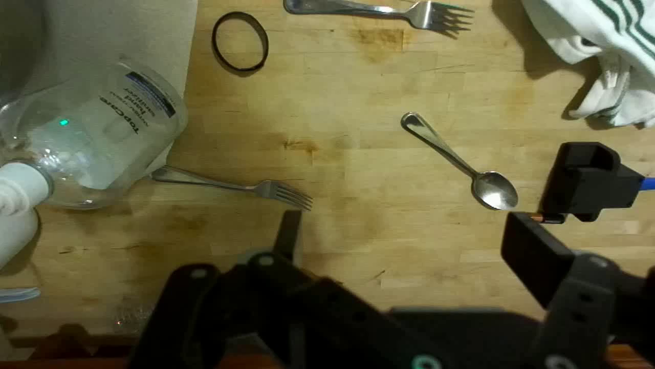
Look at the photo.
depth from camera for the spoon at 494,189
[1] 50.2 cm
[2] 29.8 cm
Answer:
[1] 50.2 cm
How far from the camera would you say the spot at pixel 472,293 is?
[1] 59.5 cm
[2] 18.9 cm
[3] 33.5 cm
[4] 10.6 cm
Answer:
[1] 59.5 cm
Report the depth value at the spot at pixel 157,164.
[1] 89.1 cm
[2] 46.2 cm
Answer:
[2] 46.2 cm
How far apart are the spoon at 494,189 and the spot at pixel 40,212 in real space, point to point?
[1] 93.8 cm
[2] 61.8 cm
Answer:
[2] 61.8 cm
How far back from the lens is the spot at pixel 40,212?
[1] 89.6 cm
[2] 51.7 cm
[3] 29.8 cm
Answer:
[2] 51.7 cm
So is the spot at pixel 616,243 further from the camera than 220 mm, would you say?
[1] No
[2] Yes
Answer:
[2] Yes
